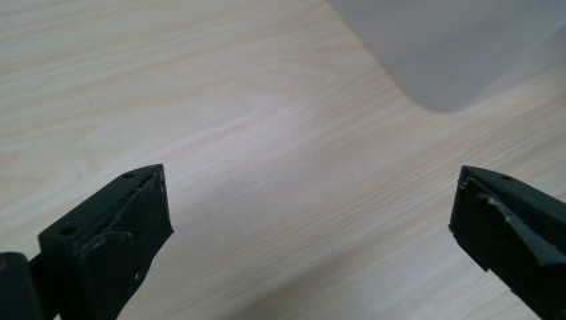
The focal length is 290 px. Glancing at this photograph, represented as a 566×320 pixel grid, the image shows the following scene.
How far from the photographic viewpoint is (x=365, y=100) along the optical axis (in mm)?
182

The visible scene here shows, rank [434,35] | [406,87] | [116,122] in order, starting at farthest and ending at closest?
[434,35] > [406,87] > [116,122]

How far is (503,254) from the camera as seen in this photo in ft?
0.225

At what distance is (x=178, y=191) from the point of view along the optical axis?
0.150 meters

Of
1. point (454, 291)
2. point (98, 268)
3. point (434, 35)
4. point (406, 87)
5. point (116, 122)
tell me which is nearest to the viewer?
point (98, 268)

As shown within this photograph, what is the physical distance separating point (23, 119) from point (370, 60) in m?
0.214

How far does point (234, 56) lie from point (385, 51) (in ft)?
0.341

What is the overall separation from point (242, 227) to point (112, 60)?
0.451ft

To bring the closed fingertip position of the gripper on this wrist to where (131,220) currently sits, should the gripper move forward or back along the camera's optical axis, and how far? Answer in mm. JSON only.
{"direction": "back", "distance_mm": 42}

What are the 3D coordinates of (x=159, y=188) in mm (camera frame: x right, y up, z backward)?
(-36, -8, -84)

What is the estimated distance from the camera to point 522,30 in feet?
0.718

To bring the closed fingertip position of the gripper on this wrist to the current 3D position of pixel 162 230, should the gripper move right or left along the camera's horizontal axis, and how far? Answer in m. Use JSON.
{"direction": "left", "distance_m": 0.046}

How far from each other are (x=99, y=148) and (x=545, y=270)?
0.185 meters

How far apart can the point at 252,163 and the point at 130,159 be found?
2.61 inches

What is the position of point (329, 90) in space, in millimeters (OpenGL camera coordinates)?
(29, 45, -184)

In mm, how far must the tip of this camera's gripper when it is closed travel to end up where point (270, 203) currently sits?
43

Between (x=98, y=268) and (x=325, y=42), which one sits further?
(x=325, y=42)

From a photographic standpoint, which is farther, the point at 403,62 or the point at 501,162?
the point at 403,62

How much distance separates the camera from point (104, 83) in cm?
17.6

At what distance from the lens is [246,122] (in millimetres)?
170

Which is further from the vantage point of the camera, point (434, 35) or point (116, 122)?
point (434, 35)

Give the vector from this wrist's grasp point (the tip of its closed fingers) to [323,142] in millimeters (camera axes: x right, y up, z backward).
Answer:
(14, 18, -54)

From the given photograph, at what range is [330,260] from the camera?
14.0 cm

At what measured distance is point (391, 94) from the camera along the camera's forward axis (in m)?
0.186

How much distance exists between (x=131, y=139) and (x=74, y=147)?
0.099ft

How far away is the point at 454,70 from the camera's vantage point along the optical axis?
19.6 cm

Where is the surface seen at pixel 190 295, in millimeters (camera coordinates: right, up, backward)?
(-42, -61, -130)
